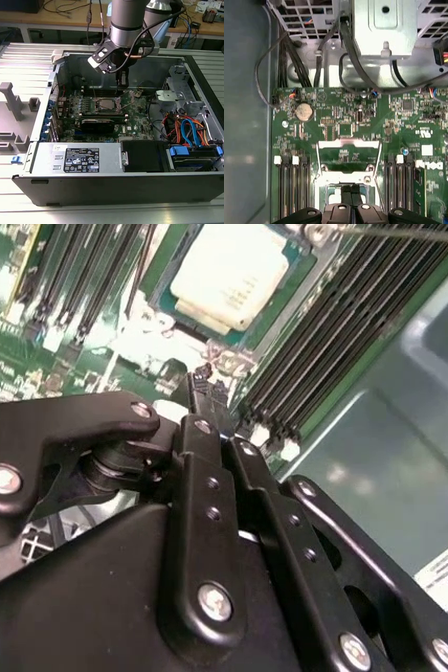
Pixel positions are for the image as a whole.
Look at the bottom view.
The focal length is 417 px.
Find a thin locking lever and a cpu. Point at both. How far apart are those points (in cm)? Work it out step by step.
Thin locking lever: at (409, 233), depth ~ 13.8 cm
Cpu: at (231, 268), depth ~ 18.1 cm
Gap in the image plane ~ 5.3 cm
Depth gap = 18.1 - 13.8 = 4.3 cm
Straight-line distance = sqrt(gap in the image plane**2 + depth gap**2) = sqrt(5.3**2 + 4.3**2) = 6.8 cm
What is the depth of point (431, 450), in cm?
16.3
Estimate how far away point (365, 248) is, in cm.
18.3
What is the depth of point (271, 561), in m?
0.089
